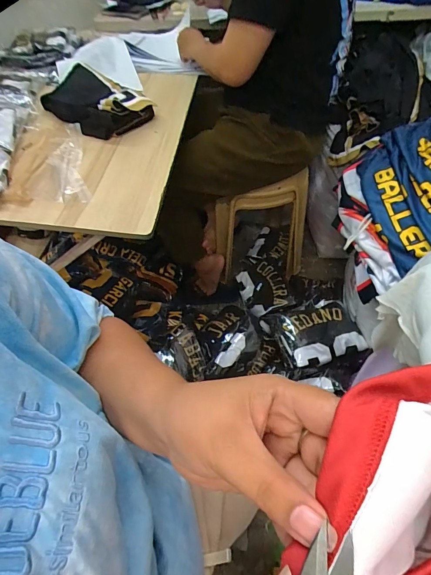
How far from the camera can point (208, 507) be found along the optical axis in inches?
16.59

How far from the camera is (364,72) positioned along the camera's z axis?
3.632 ft

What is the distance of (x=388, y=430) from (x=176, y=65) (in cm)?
117.5

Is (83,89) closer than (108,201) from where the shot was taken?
No

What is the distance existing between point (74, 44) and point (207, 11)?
1.422 ft

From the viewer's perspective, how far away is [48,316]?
0.278 meters

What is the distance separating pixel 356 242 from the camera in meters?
0.886

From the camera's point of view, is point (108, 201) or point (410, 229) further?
point (410, 229)

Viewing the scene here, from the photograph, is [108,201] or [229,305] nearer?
[108,201]

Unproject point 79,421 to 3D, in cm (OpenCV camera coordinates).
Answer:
(-9.2, 9.0, 23.3)

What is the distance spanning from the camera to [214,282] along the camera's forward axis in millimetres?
1203

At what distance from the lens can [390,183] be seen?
82.4 centimetres

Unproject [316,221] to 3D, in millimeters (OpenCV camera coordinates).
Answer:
(406, -266, 1394)

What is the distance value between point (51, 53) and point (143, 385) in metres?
1.077

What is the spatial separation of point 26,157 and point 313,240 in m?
1.088

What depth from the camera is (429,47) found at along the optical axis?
117.5cm

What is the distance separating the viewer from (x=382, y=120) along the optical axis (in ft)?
3.505

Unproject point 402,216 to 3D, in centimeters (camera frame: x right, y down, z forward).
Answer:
(42.5, -16.1, 78.7)

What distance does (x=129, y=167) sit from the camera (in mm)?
730

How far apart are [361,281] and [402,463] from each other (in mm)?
800

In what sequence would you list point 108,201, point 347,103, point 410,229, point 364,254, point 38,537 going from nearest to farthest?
point 38,537
point 108,201
point 410,229
point 364,254
point 347,103

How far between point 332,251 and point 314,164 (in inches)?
13.63

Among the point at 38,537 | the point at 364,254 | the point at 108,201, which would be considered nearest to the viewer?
the point at 38,537
